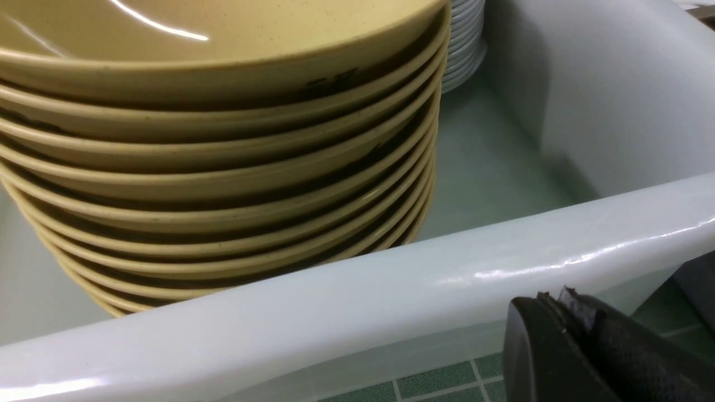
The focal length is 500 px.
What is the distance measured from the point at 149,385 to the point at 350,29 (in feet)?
0.695

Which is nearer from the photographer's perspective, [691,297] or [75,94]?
[75,94]

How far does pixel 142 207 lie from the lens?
0.589ft

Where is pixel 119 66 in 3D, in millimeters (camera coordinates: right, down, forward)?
(-65, -38, 138)

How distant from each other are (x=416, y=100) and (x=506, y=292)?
0.082 meters

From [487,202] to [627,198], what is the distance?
18.8 cm

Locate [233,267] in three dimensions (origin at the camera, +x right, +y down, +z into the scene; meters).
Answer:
(-0.050, 0.023, 0.198)

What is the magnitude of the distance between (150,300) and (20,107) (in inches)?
3.82

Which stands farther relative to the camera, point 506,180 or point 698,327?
point 506,180

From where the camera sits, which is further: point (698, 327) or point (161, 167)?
point (698, 327)

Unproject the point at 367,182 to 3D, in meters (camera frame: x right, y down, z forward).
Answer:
(0.003, -0.010, 0.208)

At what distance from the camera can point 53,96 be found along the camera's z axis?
0.489 feet

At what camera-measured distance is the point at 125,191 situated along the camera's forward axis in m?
0.173

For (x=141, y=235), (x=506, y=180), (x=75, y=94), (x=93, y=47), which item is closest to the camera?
(x=75, y=94)

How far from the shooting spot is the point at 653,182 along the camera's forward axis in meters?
0.286

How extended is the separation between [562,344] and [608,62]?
0.872 feet

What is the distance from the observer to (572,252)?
18.1 cm

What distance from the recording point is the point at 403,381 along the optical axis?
29.6 cm

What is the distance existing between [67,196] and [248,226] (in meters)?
0.064

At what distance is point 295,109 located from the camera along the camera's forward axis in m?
0.159

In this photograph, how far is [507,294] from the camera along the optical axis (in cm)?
17.6

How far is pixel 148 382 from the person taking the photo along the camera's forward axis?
0.164 m

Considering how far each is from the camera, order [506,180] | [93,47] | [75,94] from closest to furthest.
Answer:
1. [75,94]
2. [93,47]
3. [506,180]
